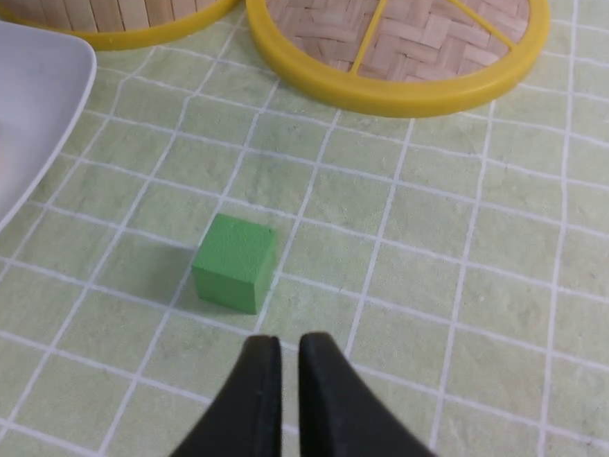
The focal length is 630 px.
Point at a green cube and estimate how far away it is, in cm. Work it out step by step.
Pixel: (234, 263)
Edges: (222, 305), (246, 221)
Size in pixels = √((246 - 222)² + (305 - 221)²) = 87 px
Actual size ≈ 4.7 cm
Depth = focal length × actual size / size in pixels = 630 × 4.7 / 87 = 34.0 cm
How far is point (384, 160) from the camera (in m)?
0.404
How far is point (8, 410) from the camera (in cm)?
31.0
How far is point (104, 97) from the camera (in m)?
0.441
